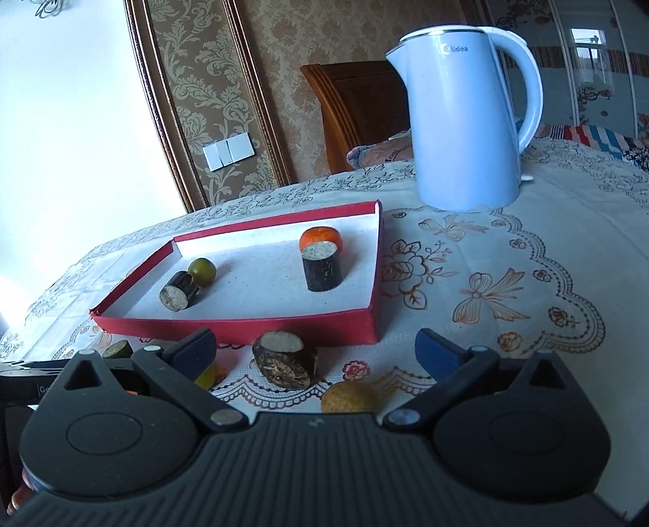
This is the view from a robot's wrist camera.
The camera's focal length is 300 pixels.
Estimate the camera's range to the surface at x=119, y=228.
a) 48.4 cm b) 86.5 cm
b) 86.5 cm

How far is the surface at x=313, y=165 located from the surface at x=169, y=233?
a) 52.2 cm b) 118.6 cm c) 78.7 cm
c) 78.7 cm

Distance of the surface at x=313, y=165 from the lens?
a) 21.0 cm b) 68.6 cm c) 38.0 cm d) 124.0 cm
d) 124.0 cm

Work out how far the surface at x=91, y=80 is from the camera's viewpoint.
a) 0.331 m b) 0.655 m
b) 0.655 m

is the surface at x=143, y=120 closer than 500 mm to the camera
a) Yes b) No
b) No

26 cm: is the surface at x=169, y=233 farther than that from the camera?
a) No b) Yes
b) Yes

